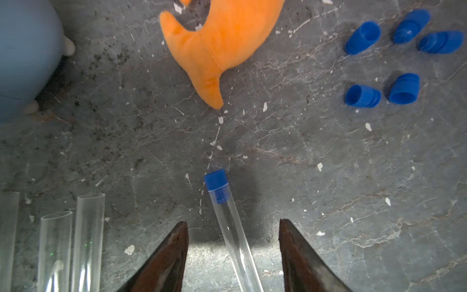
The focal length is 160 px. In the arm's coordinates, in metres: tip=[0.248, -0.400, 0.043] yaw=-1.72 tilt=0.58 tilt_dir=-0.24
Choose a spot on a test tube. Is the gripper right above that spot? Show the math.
Test tube: pixel (216, 178)
Going straight down, the gripper lands at: (231, 214)
Offset right in the image ≈ -0.011 m
Offset up in the image ≈ 0.027 m
Image right, in the arm's axes = (cos(yaw), sin(yaw)) = (cos(-1.72), sin(-1.72)) = (-0.149, -0.989)
Image up, in the arm's axes = (-sin(yaw), cos(yaw)) = (0.989, -0.149)
Move = offset right × image right + offset up × image up = -0.011 × (-0.149, -0.989) + 0.027 × (0.989, -0.149) = (0.028, 0.007) m
Target = tip + move = (0.248, -0.400) + (0.028, 0.007) = (0.276, -0.393) m
Distance to move = √(0.028² + 0.007²) = 0.029 m
Lined up (within 0.02 m)? 0.029 ≥ 0.02, so no
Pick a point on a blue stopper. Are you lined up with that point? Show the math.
Blue stopper: pixel (367, 34)
Going straight down, the gripper lands at: (231, 214)
Offset right in the image ≈ 0.101 m
Offset up in the image ≈ 0.125 m
Image right, in the arm's axes = (cos(yaw), sin(yaw)) = (cos(-1.72), sin(-1.72)) = (-0.149, -0.989)
Image up, in the arm's axes = (-sin(yaw), cos(yaw)) = (0.989, -0.149)
Move = offset right × image right + offset up × image up = 0.101 × (-0.149, -0.989) + 0.125 × (0.989, -0.149) = (0.109, -0.119) m
Target = tip + move = (0.248, -0.400) + (0.109, -0.119) = (0.357, -0.519) m
Distance to move = √(0.109² + (-0.119)²) = 0.161 m
Lined up (within 0.02 m)? 0.161 ≥ 0.02, so no
